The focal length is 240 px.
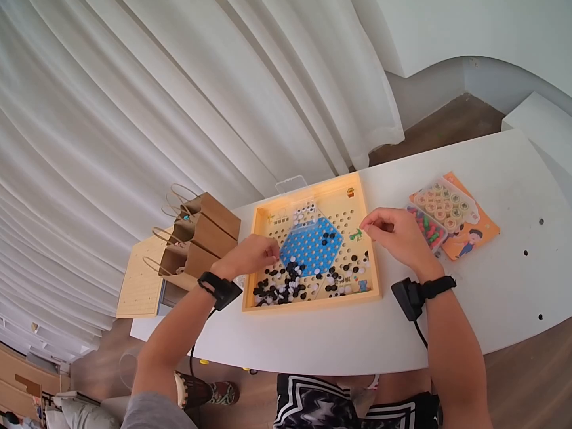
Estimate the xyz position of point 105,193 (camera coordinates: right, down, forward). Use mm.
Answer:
(-855, -98, 915)

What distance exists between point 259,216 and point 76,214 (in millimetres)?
1015

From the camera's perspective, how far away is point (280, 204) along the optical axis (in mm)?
660

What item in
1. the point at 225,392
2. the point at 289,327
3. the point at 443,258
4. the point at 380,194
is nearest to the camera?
the point at 443,258

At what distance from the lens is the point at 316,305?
18.38 inches

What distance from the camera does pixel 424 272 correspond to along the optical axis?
322 millimetres

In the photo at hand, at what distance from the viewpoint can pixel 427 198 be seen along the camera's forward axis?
440 millimetres

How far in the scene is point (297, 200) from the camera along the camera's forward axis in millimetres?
640

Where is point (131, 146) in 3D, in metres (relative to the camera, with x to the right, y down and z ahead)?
(-0.643, -0.284, 0.833)

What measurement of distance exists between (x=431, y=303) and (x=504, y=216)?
254 millimetres

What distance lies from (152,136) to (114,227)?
0.554m

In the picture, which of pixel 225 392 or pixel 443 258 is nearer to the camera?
pixel 443 258

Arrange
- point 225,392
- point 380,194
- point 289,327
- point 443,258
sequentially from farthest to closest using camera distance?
point 225,392 → point 380,194 → point 289,327 → point 443,258

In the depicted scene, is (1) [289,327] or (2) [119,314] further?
(2) [119,314]

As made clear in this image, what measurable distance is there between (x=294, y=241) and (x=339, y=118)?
2.206 feet

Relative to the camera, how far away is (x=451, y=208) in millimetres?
400

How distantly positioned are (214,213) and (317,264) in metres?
0.310

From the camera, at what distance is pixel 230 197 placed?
1108 mm

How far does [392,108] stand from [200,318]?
1.089 meters

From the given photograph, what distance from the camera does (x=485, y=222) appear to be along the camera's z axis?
0.359 metres

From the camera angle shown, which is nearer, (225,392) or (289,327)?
(289,327)

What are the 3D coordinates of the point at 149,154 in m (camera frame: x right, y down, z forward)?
(-0.576, -0.252, 0.890)

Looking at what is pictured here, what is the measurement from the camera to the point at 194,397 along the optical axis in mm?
774
